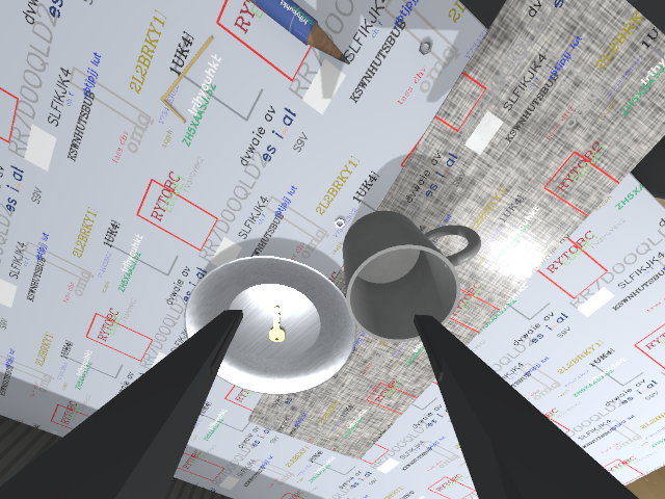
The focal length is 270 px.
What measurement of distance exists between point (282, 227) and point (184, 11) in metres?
0.20

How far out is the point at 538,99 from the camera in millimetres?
248

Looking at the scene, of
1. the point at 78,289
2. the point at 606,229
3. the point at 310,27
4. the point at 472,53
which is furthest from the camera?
the point at 78,289

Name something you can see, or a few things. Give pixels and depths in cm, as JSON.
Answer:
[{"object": "plate", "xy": [300, 318], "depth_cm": 34.0}, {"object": "nut", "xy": [428, 43], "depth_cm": 23.1}, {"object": "mug", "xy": [400, 274], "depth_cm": 31.5}, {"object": "marker", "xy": [300, 25], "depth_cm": 21.4}, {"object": "hex key", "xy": [182, 75], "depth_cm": 24.2}]

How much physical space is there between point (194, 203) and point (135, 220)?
0.239 ft

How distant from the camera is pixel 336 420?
1.377 ft

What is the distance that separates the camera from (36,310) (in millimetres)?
344

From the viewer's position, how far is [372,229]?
0.805 feet

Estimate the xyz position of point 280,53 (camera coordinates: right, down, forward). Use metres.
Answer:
(-0.047, -0.174, 0.237)

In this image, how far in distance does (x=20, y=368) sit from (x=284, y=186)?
1.553ft

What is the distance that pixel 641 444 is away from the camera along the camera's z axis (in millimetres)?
441

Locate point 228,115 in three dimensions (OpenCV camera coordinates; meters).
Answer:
(-0.100, -0.128, 0.257)

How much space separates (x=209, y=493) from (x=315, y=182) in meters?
0.60

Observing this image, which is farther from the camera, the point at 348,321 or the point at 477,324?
the point at 477,324

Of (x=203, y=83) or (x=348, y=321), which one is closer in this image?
(x=203, y=83)

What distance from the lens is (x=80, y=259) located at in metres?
0.32

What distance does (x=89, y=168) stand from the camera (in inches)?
10.87

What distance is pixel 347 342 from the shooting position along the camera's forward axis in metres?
0.34
